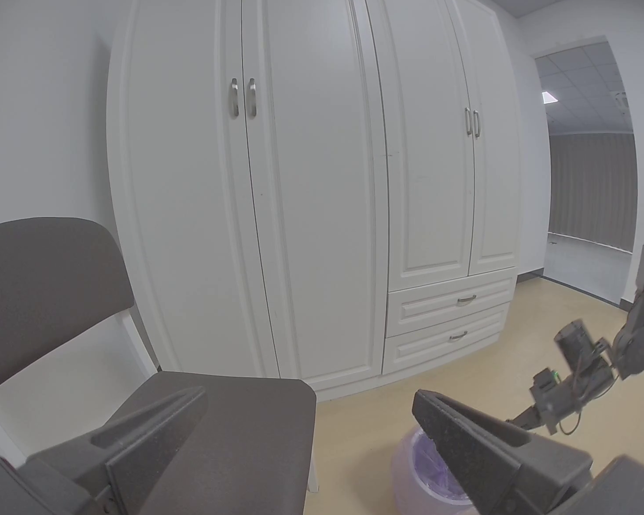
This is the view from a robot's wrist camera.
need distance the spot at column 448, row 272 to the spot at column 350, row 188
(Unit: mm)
Approximately 512 mm.
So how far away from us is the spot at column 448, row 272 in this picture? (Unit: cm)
Approximately 82.6 cm.
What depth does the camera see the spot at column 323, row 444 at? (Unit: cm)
Approximately 61.6 cm.
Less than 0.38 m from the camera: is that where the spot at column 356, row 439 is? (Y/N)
N.
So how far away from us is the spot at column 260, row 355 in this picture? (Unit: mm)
Approximately 685 mm.
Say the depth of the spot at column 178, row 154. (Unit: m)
Approximately 0.505 m.
